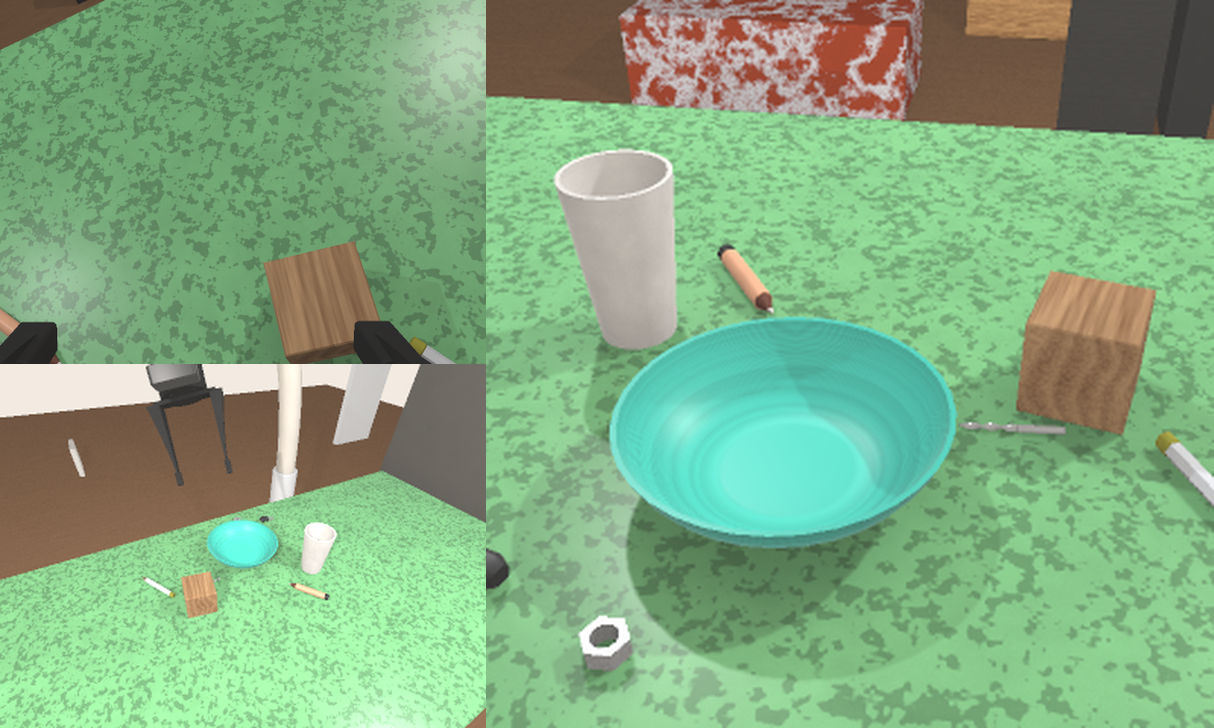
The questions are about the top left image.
Input: Can you tell how far point (398, 127) is from the camera (centimetres)?
Output: 42.3
Input: Say which is nearer to the lens: the marker at (4, 322) or the cube at (319, 302).
Output: cube
Input: Distance of point (348, 269) from the lens (centimetres)?
Output: 32.1
Input: what depth is point (362, 224) at
I need it in centimetres.
Output: 39.3
